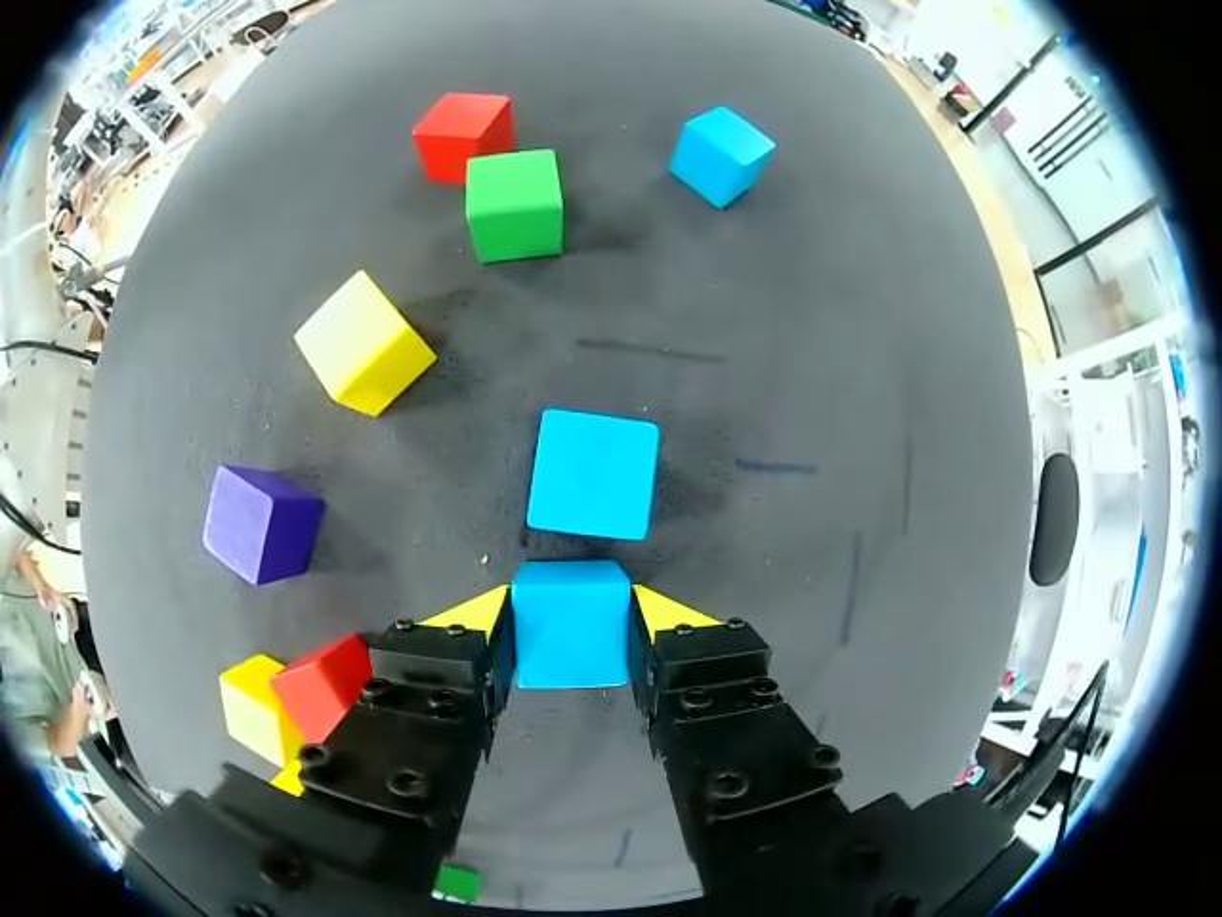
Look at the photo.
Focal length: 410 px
Check whether the blue cube located at (596,459) measures more than 0.04 m from side to side. Return a boolean.
=> False
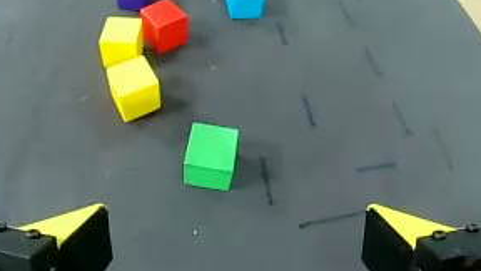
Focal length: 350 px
Check whether the yellow cube located at (132,81) measures more than 0.064 m from side to side. Return a boolean.
=> False
